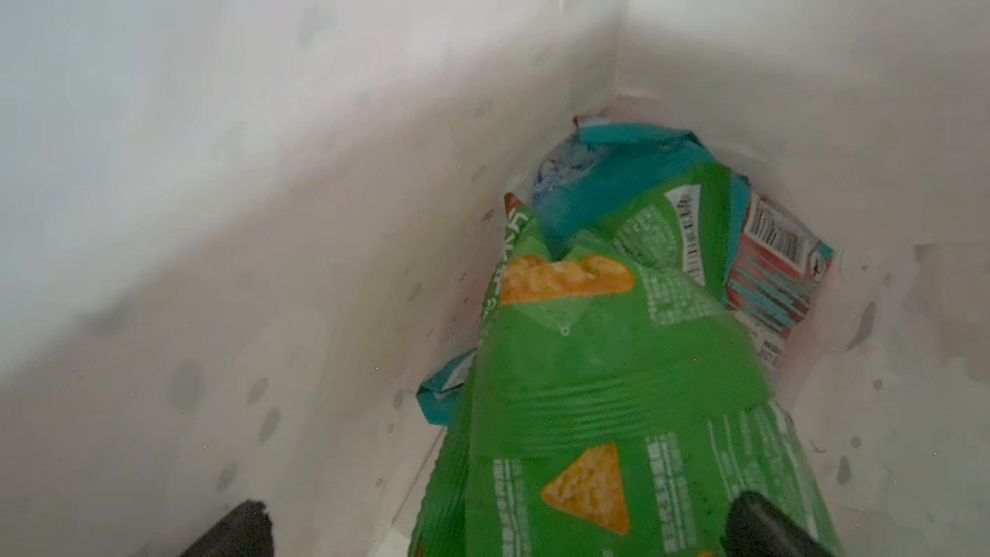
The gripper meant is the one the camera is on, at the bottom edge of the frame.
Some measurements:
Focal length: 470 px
forward distance from the gripper tips along the tool axis to the teal packet @ <603, 165> (m): 0.094
forward reach from fingertips to the green packet @ <610, 420> (m): 0.019
lateral correction for the red-and-white packet @ <770, 282>: right
the red-and-white packet @ <770, 282> ahead of fingertips along the gripper's axis (m): 0.097
